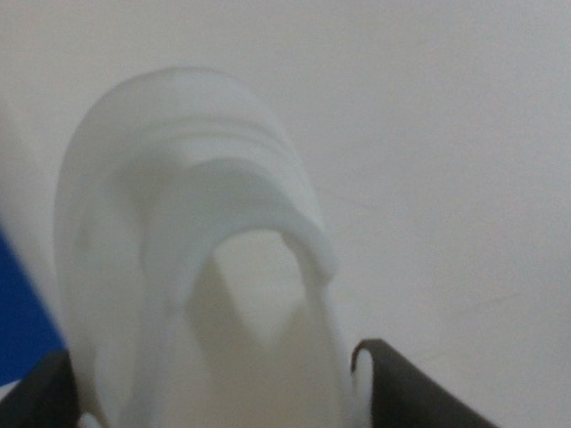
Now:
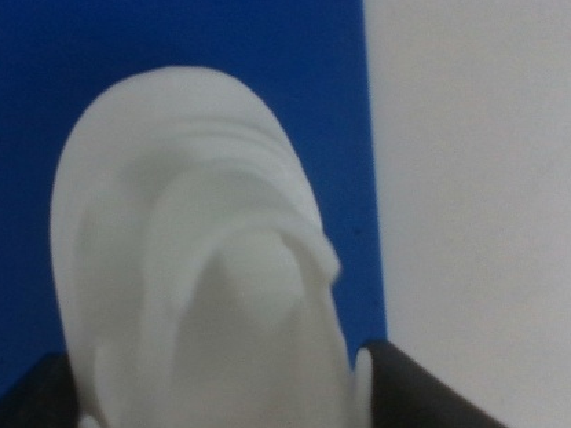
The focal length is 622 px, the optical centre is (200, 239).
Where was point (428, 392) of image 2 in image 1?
on the gripper
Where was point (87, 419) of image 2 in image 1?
moved
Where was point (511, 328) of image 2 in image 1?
[29, 88]
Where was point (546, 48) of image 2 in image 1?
out of view
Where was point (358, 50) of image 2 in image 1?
out of view
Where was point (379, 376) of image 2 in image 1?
on the gripper
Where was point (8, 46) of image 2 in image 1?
out of view
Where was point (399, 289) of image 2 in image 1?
out of view
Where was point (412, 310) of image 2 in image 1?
out of view
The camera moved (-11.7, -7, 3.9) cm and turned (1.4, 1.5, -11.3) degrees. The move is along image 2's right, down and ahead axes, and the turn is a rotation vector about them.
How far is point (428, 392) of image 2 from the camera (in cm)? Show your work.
In image 1: it moves with the camera, so can't triangulate
Depth ≈ 9.6 cm
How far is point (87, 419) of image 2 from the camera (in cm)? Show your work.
In image 1: it moved, so can't triangulate
Depth ≈ 12.2 cm
